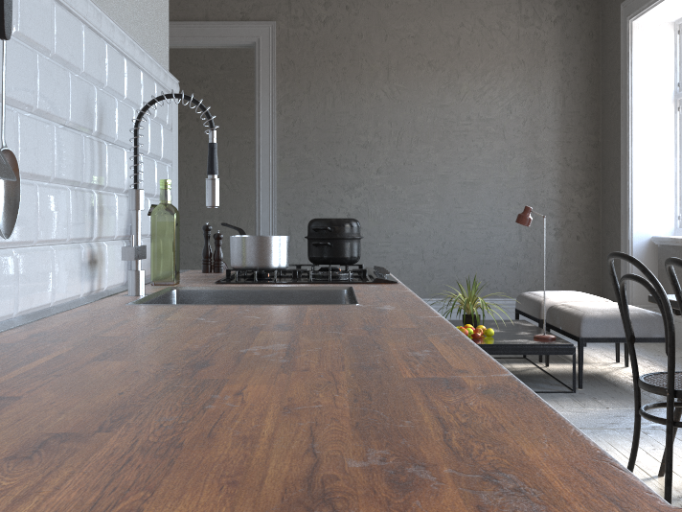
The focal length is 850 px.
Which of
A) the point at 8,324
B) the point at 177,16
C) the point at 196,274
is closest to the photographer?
the point at 8,324

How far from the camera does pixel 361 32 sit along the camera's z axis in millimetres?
8166

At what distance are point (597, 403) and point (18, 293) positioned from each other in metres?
4.03

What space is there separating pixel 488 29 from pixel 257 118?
2409mm

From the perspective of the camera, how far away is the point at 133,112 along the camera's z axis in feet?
7.48

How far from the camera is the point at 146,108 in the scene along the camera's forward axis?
191cm

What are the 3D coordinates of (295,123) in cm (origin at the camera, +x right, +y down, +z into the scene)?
(-44, -129, 819)

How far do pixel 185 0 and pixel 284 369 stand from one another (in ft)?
25.5

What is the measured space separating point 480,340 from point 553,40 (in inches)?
161

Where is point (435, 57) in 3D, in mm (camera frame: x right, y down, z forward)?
(915, -1930, 8179)

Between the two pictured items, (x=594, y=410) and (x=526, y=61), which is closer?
(x=594, y=410)

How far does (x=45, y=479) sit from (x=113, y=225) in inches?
62.2

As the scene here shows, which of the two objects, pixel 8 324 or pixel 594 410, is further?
pixel 594 410

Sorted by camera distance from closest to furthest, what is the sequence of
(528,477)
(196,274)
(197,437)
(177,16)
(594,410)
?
1. (528,477)
2. (197,437)
3. (196,274)
4. (594,410)
5. (177,16)

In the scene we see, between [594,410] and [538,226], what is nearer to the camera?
[594,410]

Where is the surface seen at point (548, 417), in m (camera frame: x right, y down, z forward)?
(0.17, 0.13, 0.72)

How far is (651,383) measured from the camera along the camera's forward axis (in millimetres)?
3091

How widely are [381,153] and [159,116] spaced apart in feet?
18.7

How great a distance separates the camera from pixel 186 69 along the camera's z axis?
10.5 meters

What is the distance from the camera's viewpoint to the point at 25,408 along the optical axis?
0.75m

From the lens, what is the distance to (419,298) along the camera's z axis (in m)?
1.84

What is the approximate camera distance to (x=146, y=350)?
109 cm

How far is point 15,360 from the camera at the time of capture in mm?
1013
